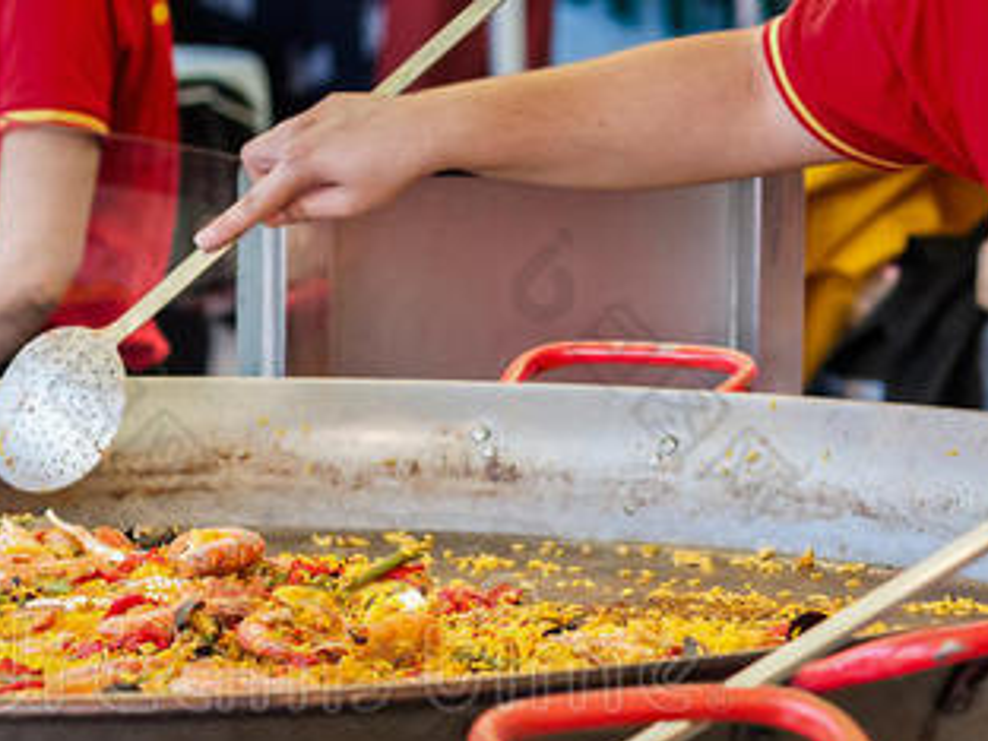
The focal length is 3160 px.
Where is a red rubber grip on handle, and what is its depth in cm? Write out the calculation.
Pixel: (644, 714)
Edge pixels: (470, 739), (850, 717)
Size in pixels = √((850 - 470)² + (739 - 717)²) = 381 px
Actual size ≈ 18.0 cm
Distance = focal length × actual size / size in pixels = 3160 × 18.0 / 381 = 149.3 cm
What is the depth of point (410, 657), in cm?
195.0
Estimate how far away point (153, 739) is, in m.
1.573
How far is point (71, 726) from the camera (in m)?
1.570
